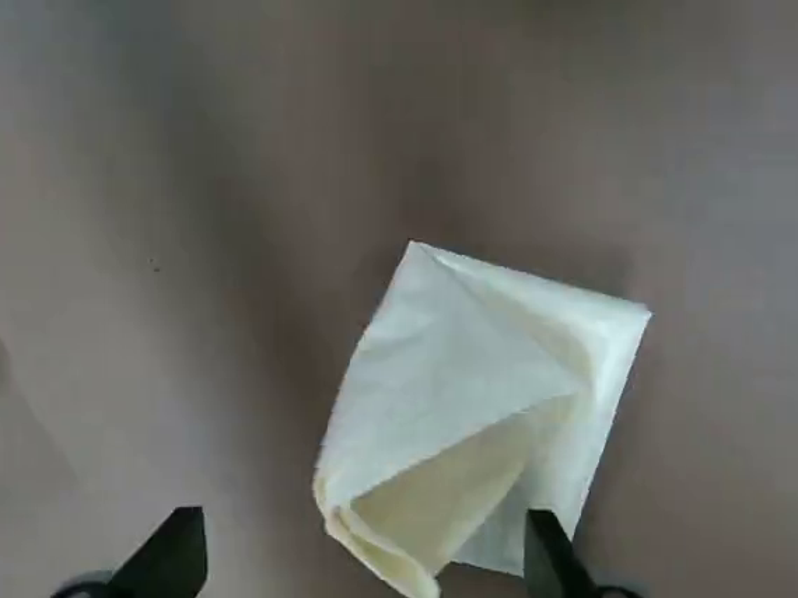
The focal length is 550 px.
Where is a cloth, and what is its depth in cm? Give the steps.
Pixel: (486, 374)
Endpoints: (409, 596), (522, 274)
Size in the image = √((522 − 409)² + (596 − 274)²) = 341 px
True size ≈ 24.4 cm
Depth = focal length × true size ÷ size in the image = 550 × 24.4 ÷ 341 = 39.4 cm
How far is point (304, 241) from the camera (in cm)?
41.5
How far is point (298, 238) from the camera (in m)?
0.41
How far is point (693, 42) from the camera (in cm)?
42.1
